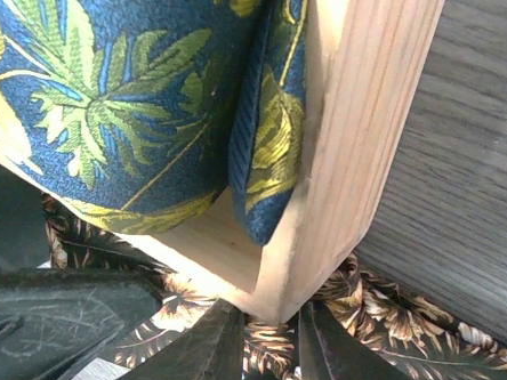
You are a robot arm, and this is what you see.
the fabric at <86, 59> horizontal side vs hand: Left
